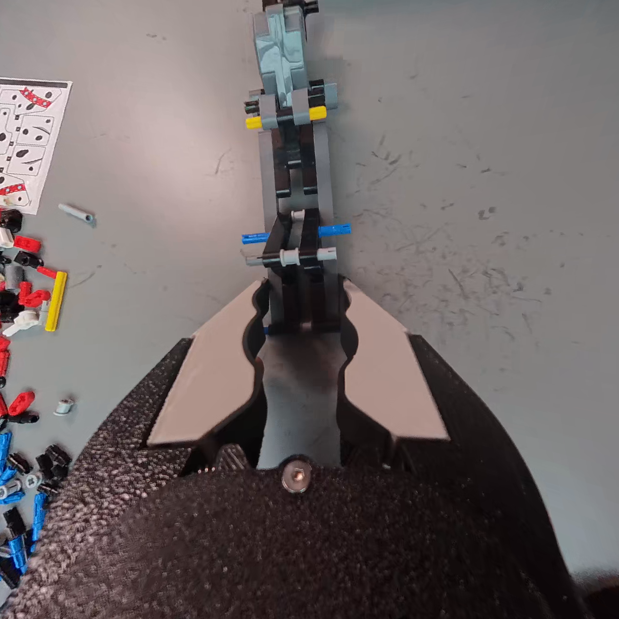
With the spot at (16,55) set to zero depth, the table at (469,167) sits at -5 centimetres.
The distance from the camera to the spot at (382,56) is 17 centimetres.
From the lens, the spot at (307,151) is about 15 centimetres away.
